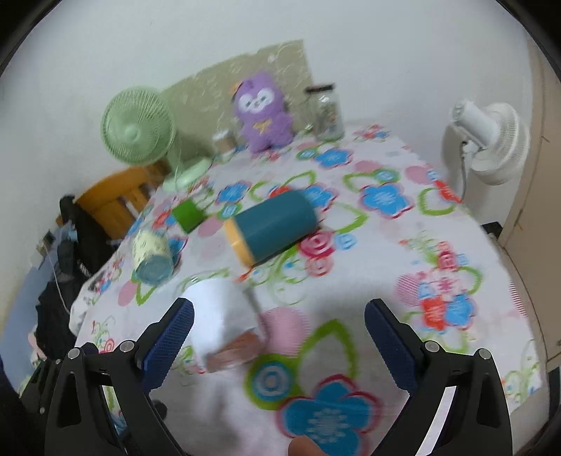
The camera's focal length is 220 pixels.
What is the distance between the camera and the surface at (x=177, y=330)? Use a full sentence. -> Along the camera's viewing axis, the surface at (x=177, y=330) is 90mm out.
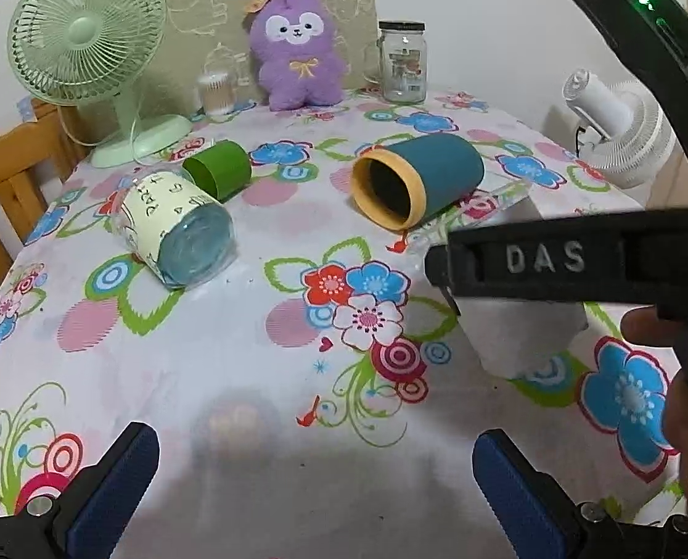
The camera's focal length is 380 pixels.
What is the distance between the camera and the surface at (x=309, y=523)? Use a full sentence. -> Along the camera's viewing axis, the surface at (x=309, y=523) is 135mm out.
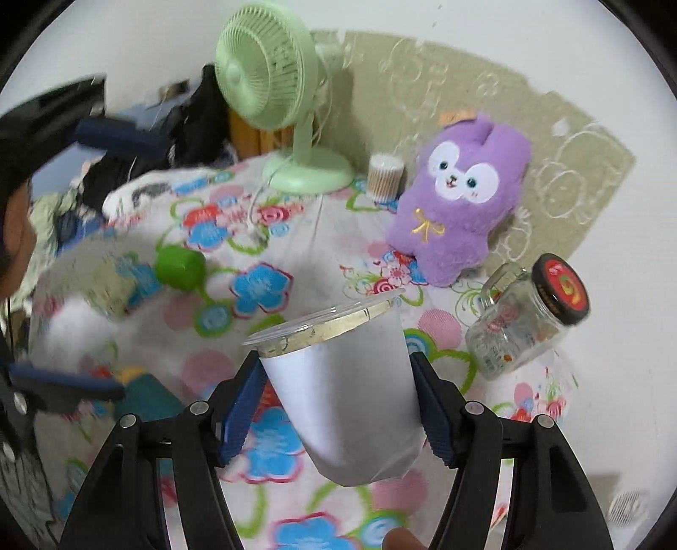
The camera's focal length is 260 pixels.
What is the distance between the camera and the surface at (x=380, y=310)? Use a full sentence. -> Along the camera's viewing axis, the surface at (x=380, y=310) is 90mm out.
